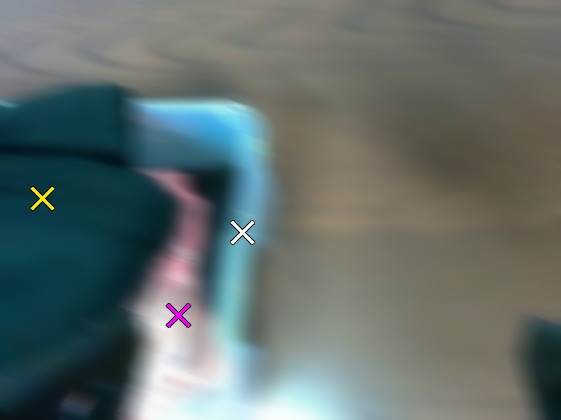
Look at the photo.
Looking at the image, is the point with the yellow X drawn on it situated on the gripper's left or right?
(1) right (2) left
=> (2) left
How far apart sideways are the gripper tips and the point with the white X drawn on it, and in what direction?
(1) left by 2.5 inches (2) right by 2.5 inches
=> (1) left by 2.5 inches
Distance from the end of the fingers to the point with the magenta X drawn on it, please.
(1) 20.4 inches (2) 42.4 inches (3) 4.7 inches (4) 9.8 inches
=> (4) 9.8 inches
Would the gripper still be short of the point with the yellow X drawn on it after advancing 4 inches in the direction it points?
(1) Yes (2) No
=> (1) Yes
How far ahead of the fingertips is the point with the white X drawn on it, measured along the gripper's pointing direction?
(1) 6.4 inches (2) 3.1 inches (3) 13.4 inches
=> (1) 6.4 inches
